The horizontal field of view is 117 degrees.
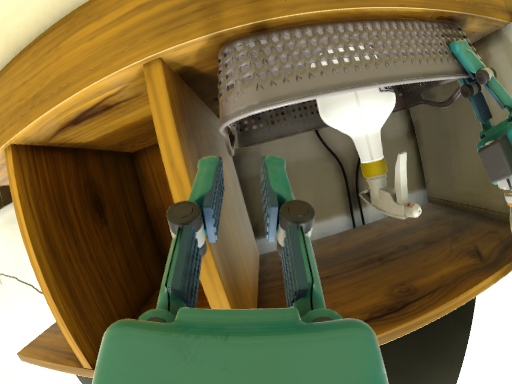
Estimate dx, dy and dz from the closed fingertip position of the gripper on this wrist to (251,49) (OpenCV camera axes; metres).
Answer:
(0.004, -0.114, 0.046)

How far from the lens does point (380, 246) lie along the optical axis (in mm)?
403

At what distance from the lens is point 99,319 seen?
28.1 cm

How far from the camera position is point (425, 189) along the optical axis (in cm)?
54.4

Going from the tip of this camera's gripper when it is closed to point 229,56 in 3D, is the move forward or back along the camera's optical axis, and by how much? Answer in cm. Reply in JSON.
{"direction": "forward", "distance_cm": 5.1}

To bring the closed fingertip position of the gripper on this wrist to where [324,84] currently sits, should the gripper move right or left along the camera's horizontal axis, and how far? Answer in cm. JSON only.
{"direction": "right", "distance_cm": 6.0}

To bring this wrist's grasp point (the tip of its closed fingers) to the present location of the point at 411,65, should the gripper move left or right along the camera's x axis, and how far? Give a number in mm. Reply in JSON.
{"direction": "right", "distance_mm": 146}

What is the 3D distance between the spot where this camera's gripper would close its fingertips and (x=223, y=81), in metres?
0.108

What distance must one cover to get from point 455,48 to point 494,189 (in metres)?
0.290

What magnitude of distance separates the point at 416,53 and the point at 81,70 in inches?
12.45

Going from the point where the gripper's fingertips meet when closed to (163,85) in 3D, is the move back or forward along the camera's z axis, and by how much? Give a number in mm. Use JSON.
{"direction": "forward", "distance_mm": 50}

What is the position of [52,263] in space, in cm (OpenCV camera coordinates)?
(-25.5, 9.0, 23.3)

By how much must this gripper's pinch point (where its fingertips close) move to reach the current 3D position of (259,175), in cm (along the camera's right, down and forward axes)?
(1.5, -3.4, 41.7)

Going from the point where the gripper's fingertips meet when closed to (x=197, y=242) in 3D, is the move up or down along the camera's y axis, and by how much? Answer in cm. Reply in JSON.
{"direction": "down", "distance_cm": 2.3}

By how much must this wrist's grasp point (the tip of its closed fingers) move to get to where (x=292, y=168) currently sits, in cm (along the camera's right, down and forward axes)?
(8.9, -5.0, 41.3)

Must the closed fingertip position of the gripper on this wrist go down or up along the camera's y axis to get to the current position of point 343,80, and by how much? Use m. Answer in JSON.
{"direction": "up", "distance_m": 0.085}

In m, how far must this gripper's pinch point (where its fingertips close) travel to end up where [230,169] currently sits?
0.326

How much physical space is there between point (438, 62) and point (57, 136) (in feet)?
1.469

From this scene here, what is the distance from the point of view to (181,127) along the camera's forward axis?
0.675ft

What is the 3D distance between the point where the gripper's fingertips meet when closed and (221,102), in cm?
9.7
